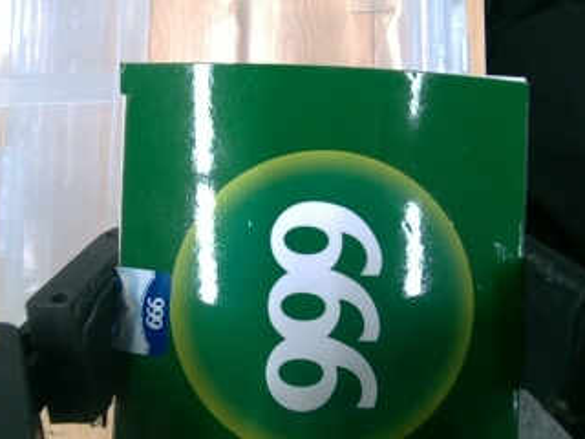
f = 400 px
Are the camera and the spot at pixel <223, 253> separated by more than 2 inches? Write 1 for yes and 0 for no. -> 1
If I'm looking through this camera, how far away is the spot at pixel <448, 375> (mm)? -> around 76 millimeters
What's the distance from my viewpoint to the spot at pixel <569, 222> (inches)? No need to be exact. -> around 11 inches
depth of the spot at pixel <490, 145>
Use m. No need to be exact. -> around 0.08 meters
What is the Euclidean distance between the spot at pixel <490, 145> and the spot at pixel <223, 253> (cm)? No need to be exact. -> around 5 centimeters
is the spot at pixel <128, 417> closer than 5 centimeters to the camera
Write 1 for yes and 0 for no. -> 0
